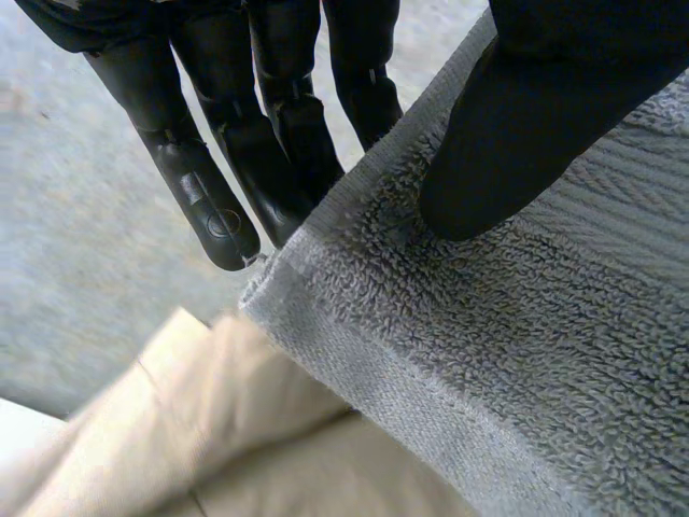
Guess how far the spot at pixel column 78, row 161 is from the lens.
47.7 cm
camera to the spot at pixel column 89, row 134 distance pls
47.4 cm
Depth of the spot at pixel column 112, row 255 from the viewer?
50.7 cm
distance camera the spot at pixel column 43, row 303
50.1 cm
The spot at pixel column 193, row 291 is how far from the spot at pixel column 89, row 134?
21.5 cm
